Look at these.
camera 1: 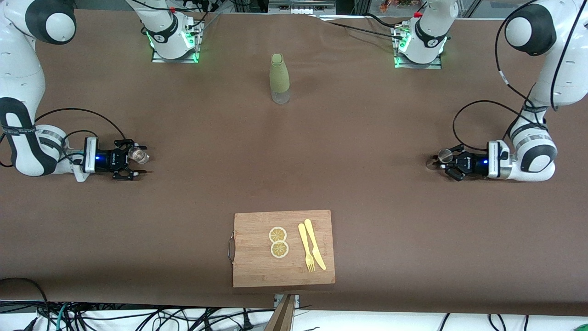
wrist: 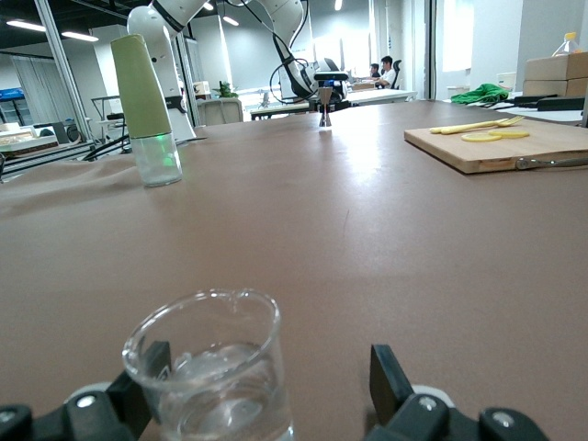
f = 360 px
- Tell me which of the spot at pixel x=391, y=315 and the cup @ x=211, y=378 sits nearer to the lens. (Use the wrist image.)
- The cup @ x=211, y=378
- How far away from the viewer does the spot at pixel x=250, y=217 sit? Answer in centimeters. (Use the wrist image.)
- 38.8cm
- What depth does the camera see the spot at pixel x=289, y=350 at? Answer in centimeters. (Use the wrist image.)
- 18.3cm
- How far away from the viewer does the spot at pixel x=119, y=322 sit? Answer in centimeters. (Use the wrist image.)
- 22.4cm
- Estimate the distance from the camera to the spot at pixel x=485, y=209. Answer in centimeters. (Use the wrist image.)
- 33.0cm
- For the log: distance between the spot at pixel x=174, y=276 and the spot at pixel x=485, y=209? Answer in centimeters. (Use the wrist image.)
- 28.3cm
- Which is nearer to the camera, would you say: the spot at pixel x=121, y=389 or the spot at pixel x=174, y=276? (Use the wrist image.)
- The spot at pixel x=121, y=389
